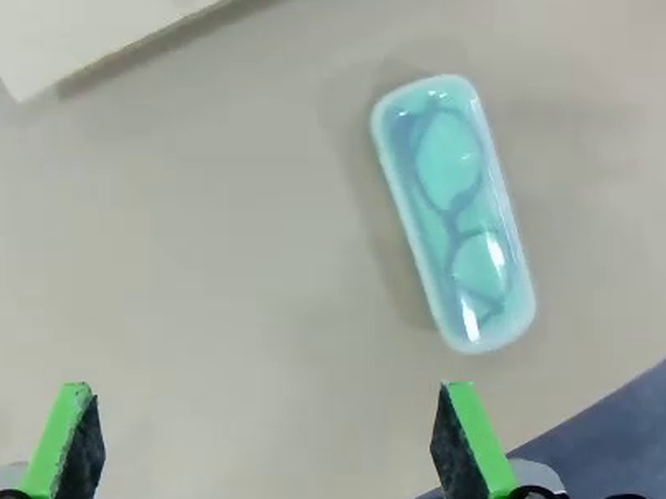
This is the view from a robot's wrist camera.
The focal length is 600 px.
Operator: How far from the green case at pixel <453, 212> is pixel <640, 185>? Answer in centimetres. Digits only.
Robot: 14.9
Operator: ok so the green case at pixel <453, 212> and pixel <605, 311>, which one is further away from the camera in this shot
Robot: pixel <605, 311>
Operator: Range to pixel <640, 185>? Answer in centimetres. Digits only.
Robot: 36.2
